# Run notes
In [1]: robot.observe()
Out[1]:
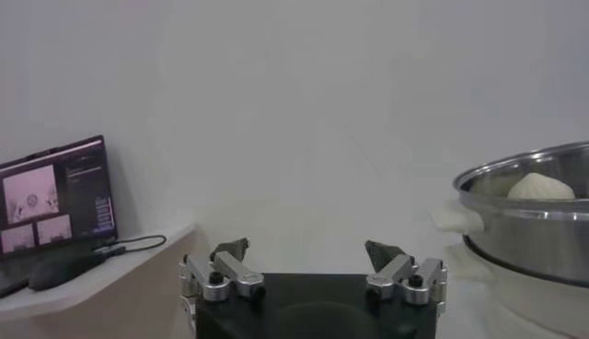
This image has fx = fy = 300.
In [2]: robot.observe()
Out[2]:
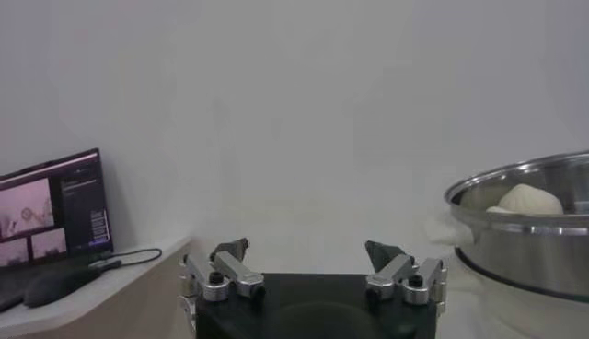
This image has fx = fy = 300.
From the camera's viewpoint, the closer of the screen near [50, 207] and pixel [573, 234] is pixel [573, 234].
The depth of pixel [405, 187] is 630 mm.
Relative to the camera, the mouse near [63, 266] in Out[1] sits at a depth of 460 mm.
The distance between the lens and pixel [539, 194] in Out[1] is 387 mm.
